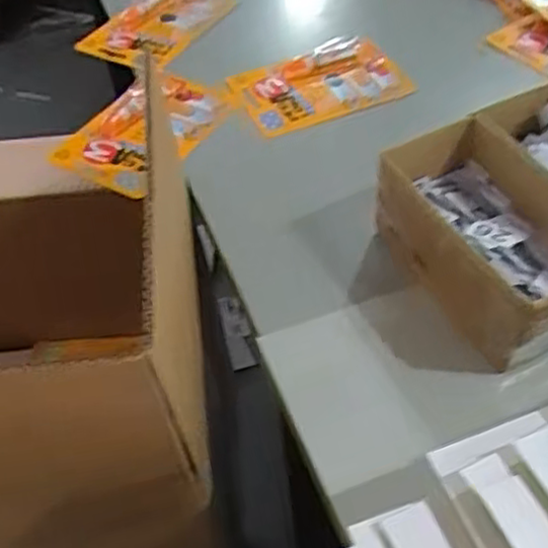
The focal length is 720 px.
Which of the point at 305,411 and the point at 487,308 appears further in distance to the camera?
the point at 305,411

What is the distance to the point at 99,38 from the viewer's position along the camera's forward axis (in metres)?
0.709

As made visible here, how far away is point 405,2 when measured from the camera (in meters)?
0.765

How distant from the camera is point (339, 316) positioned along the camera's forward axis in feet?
1.645

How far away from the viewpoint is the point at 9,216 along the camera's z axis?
0.620 meters

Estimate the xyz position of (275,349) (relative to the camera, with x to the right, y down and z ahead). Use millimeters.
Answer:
(1, 52, 493)

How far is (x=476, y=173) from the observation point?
0.530 m

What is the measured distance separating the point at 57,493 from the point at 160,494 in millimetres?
67

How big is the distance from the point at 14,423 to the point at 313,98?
1.288 ft

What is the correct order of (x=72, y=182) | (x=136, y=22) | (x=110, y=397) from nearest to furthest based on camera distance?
(x=110, y=397) → (x=72, y=182) → (x=136, y=22)

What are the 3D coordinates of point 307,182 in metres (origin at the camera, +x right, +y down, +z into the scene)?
(0.032, -0.085, 0.677)

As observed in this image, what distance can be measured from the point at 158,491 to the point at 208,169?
286 millimetres

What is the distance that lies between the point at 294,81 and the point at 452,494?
0.434m

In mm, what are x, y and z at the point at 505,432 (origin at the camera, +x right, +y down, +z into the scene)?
(118, 80, 356)

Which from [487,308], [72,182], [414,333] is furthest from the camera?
[72,182]

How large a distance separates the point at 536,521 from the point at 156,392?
0.661 feet

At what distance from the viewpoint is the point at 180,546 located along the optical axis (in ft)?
1.798

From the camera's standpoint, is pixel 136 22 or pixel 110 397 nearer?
pixel 110 397

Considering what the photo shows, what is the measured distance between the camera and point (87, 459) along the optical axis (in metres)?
0.441

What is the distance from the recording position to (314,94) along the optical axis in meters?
0.661

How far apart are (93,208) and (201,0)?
267 mm

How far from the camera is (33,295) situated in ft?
2.108

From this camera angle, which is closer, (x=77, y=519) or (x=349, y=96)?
(x=77, y=519)
